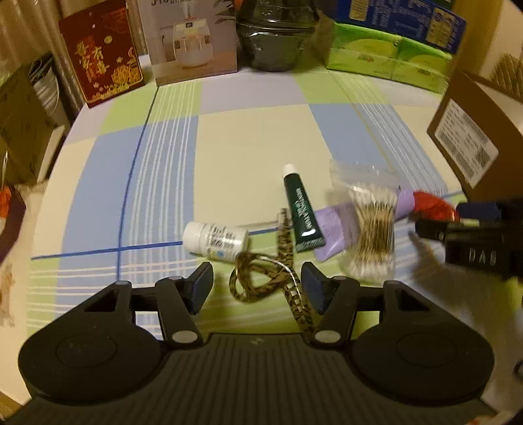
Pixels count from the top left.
Q: Which is at less depth: the tabletop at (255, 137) or the dark green tube?
A: The dark green tube, by the look of it.
Q: I'm curious how wide the small white pill bottle is.
A: Something like 1.1in.
Q: Actual length of the small white pill bottle, please.
A: Estimated 2.0in.
Q: How far away does the brown snake-pattern hair clip sit from the point where this was shot?
A: Around 6.9in.
